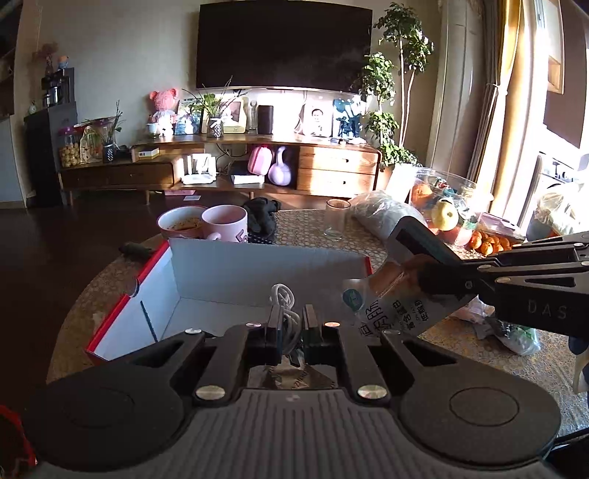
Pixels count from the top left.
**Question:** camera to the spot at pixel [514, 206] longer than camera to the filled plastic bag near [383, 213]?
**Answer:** yes

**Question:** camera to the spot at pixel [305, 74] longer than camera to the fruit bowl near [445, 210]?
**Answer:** yes

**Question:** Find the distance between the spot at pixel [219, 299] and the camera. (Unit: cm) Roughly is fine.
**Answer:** The spot at pixel [219, 299] sits about 41 centimetres away.

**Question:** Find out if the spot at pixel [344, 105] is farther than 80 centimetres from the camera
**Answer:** yes

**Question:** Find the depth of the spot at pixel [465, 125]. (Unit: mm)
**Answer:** Around 1395 millimetres.

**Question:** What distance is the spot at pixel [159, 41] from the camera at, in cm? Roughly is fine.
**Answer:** 148 centimetres from the camera.

